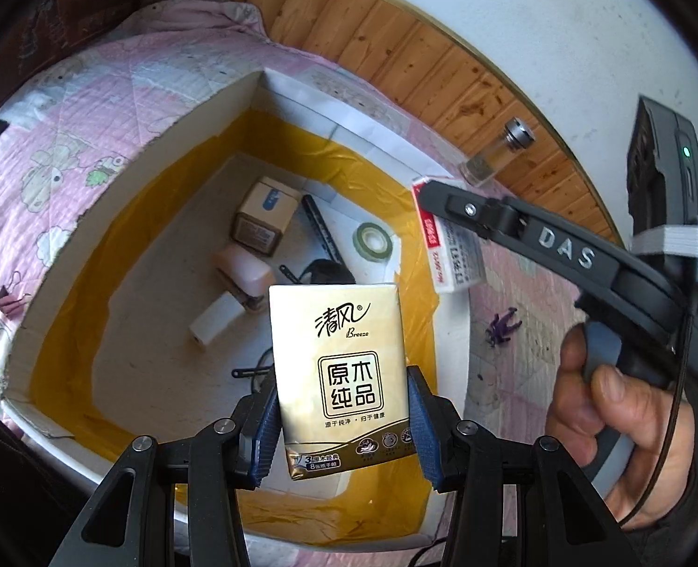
If I drew a straight line from the surface at x=231, y=151 to the surface at x=551, y=416, how long would it be? In m, please. Leave out the unit.

0.349

Could you check which is nearer to the camera, the surface at x=439, y=153 or the surface at x=303, y=457?

surface at x=303, y=457

How far away does the surface at x=201, y=180 sit from the point where this was shot? In m, please. Leave out the unit.

0.232

In this picture, how far from the camera is the surface at x=222, y=428? In m, please. Leave out the unit.

0.072

